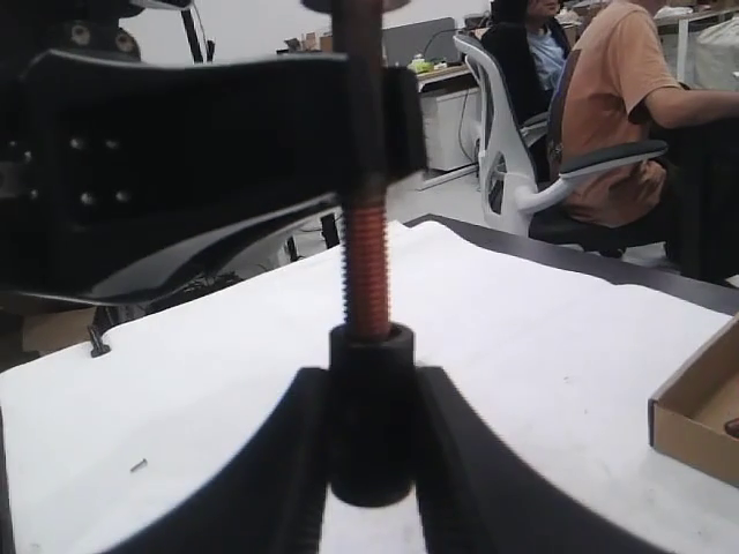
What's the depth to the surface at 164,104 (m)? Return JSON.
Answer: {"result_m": 0.115}
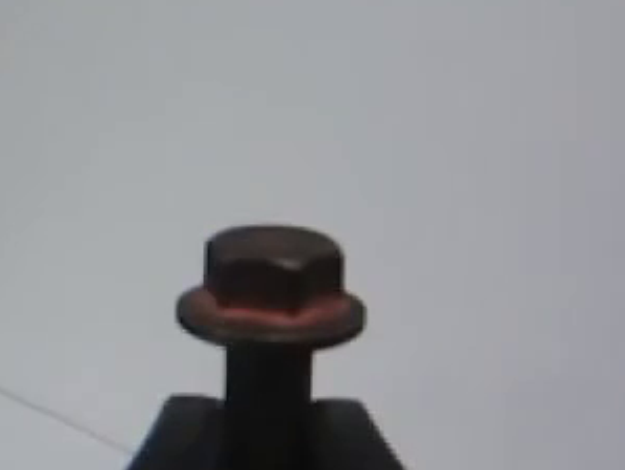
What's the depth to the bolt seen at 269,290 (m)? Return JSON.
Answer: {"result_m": 0.094}
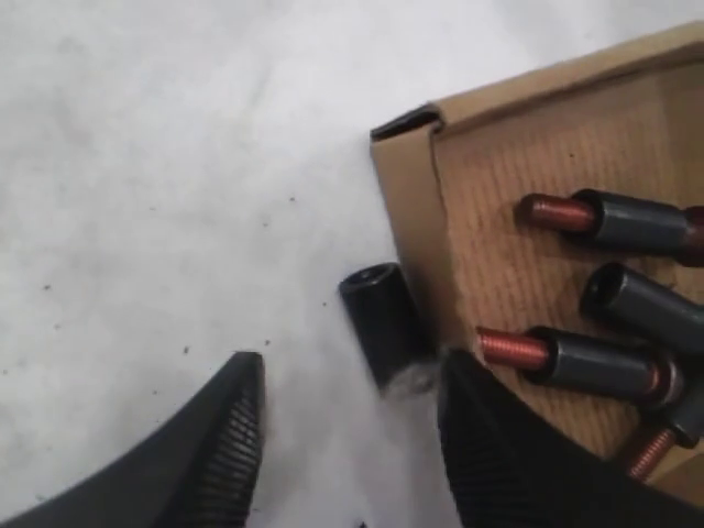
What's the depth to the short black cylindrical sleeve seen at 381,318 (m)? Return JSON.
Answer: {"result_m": 0.138}
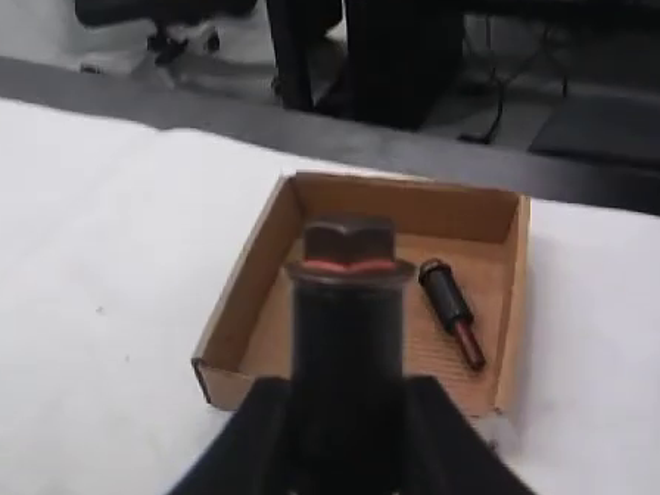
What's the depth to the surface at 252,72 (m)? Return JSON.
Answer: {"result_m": 1.805}
